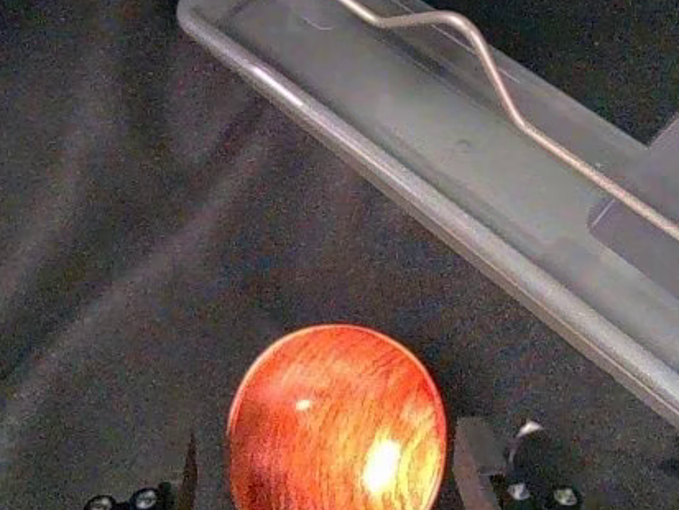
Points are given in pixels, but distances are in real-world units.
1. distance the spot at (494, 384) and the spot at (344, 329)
58 millimetres
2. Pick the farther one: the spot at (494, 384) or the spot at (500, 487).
the spot at (494, 384)
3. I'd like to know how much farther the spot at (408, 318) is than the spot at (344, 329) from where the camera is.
32 millimetres
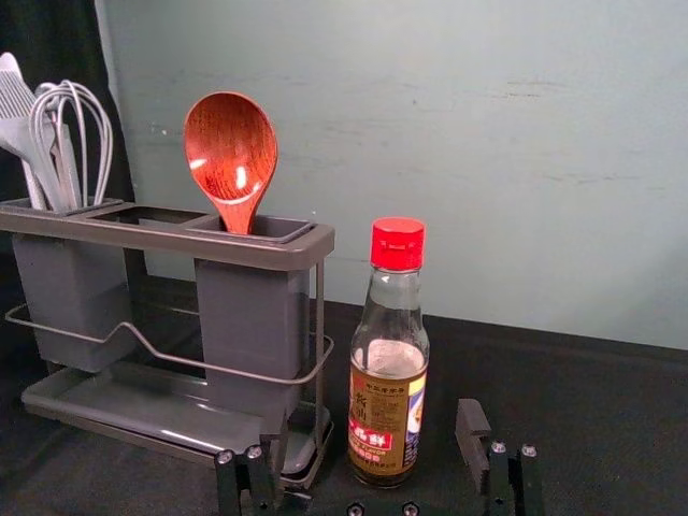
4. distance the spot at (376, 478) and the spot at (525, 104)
630 millimetres
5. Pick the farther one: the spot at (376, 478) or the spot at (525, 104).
the spot at (525, 104)
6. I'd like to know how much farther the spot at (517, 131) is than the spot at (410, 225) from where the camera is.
461 millimetres
